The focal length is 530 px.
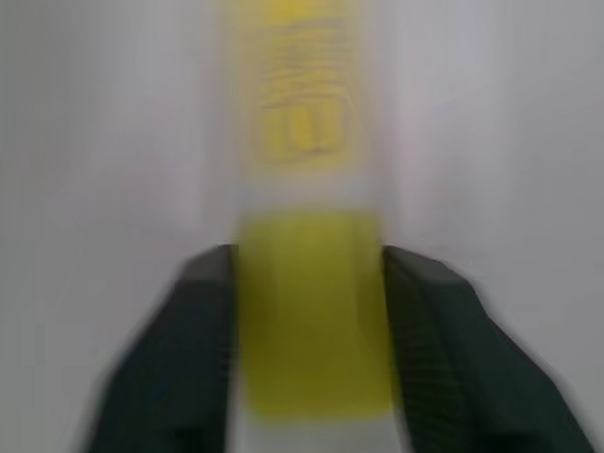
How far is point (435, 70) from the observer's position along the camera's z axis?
11.7cm

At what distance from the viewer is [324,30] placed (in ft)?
0.323

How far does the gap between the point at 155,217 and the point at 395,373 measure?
5.7 cm

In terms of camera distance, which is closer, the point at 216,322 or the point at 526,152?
the point at 216,322

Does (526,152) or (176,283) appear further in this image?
(526,152)

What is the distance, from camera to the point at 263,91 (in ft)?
0.314

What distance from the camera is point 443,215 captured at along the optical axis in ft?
0.364

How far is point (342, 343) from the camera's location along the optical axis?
3.42 inches

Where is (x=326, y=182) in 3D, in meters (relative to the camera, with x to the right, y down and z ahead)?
(0.004, -0.008, 0.093)

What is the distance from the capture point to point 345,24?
10.2 cm

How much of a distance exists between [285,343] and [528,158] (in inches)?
2.73

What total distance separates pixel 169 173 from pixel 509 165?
7.3 cm

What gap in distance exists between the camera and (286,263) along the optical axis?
0.293 feet

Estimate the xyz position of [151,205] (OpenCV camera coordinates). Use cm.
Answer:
(-3.2, -0.4, 10.9)

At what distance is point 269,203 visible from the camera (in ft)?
0.303

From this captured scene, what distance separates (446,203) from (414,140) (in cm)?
1.5

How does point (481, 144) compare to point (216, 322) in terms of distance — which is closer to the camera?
point (216, 322)

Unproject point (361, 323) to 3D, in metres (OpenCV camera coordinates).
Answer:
(0.010, 0.016, 0.088)

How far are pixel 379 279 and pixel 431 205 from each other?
0.028m

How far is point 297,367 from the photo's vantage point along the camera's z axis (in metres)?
0.086
